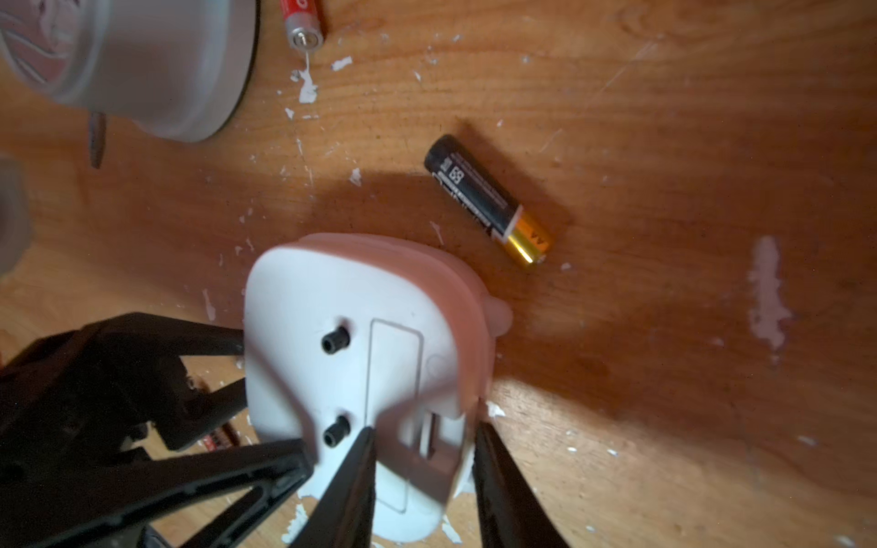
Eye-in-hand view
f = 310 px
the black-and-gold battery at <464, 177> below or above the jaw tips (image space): Above
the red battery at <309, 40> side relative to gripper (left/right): Left
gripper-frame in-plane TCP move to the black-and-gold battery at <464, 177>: 10 millimetres to the right, 68 millimetres up
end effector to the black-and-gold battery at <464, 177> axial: 38 millimetres
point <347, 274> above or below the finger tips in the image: Above
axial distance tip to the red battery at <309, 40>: 87 millimetres
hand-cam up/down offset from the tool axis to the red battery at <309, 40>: 109 millimetres up
